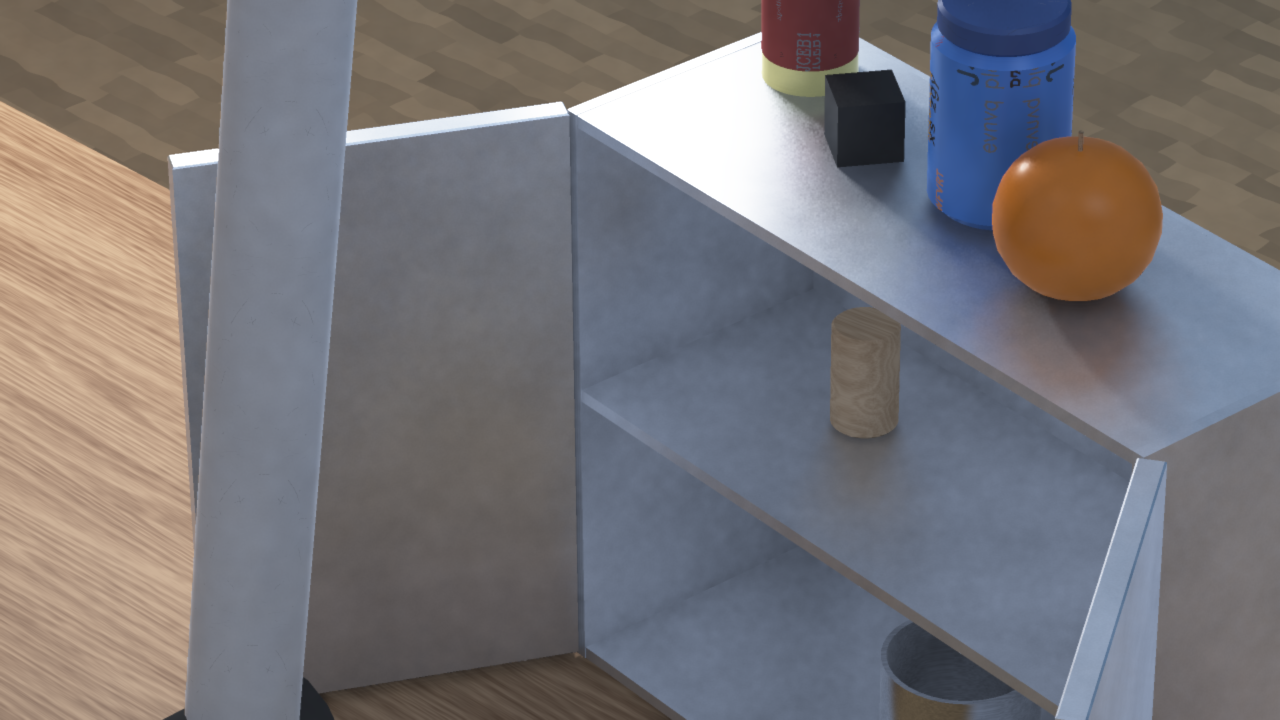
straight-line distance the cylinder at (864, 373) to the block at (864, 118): 15 cm
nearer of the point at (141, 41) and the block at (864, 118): The block at (864, 118)
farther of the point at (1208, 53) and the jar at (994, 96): The point at (1208, 53)
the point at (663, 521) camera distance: 273 cm
